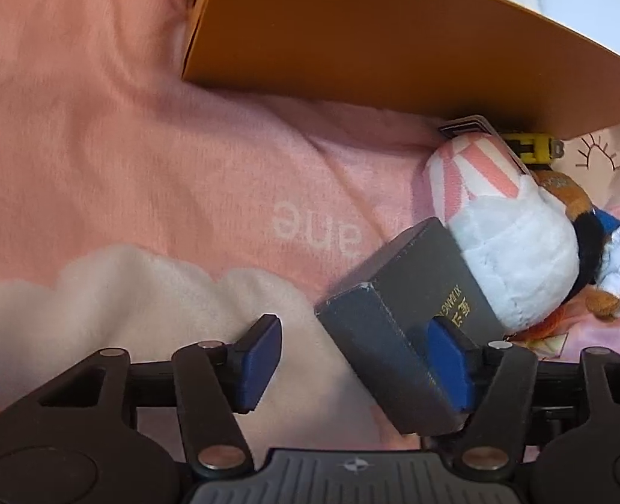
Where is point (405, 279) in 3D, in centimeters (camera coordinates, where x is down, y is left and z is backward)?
(1.1, -3.7, -17.2)

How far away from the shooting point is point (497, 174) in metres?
0.211

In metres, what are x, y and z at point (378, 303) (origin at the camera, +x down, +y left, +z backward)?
(0.018, -0.024, -0.158)

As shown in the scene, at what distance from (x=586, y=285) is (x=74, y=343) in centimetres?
24.4

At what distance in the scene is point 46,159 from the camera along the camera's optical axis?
0.136m

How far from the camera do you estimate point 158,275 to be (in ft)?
0.471

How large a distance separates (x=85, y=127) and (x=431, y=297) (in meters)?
0.157

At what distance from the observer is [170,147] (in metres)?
0.183

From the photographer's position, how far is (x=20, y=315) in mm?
105

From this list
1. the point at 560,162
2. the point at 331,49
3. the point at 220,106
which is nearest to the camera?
the point at 331,49

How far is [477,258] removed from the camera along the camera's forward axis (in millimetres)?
211

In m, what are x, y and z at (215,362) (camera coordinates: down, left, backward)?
(0.026, 0.023, -0.103)

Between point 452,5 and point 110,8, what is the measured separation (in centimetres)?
15.5

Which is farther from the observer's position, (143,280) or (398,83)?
(398,83)

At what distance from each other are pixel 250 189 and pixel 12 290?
0.114 meters

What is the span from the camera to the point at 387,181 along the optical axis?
23.9 centimetres

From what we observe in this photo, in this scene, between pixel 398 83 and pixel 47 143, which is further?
pixel 398 83

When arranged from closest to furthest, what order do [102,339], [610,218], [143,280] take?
[102,339], [143,280], [610,218]

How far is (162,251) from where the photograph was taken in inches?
6.50

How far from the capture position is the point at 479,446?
0.205ft

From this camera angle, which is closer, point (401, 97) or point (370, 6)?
point (370, 6)

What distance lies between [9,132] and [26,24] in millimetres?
48
